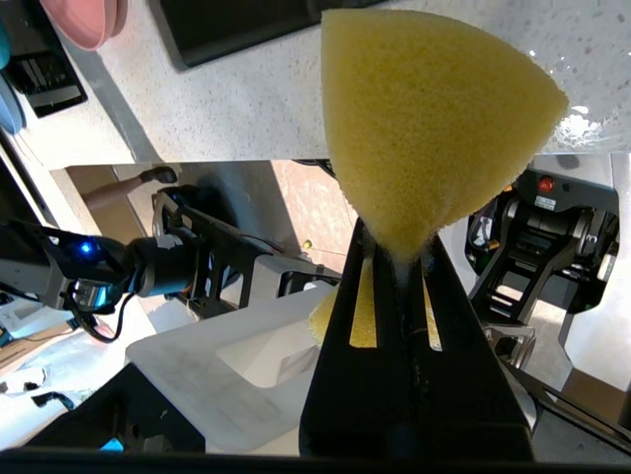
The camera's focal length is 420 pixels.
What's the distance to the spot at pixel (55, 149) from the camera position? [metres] Approximately 0.934 meters.
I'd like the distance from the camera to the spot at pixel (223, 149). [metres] Its depth is about 0.470 meters.
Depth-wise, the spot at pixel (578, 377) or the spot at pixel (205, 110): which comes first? The closer one is the spot at pixel (205, 110).
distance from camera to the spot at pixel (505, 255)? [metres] Estimated at 0.932 meters.
